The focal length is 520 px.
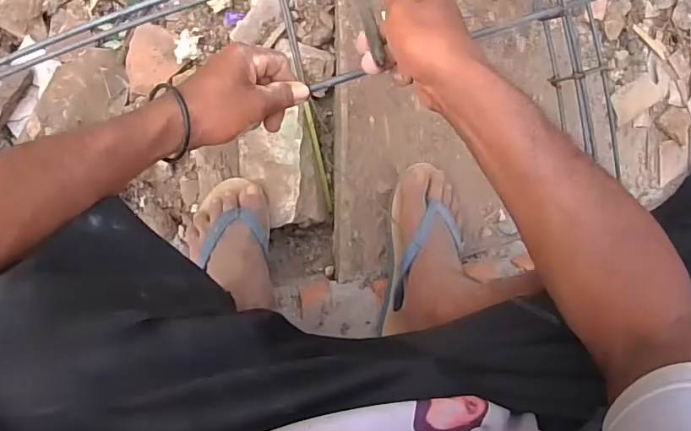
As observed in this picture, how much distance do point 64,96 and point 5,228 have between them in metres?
0.471

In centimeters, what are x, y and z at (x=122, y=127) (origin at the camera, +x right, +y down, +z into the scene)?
(-15.7, -6.0, 33.9)

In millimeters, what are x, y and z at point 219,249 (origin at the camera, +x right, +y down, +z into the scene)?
(-159, 45, 651)

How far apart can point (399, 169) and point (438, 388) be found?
425 millimetres

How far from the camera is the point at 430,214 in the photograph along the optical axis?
68.2 cm

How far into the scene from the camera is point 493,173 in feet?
1.190

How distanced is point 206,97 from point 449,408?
0.291m

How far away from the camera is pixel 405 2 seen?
1.244 feet

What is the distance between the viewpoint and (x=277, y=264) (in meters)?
0.790

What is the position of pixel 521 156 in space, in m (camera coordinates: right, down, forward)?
(0.121, -0.035, 0.340)

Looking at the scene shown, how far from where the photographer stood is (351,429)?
0.298 m

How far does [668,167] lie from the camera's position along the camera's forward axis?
0.853 meters

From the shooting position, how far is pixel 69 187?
0.306m

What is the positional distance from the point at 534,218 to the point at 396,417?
158 mm

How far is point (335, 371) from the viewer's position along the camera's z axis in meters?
0.346

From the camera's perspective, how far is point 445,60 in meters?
0.351
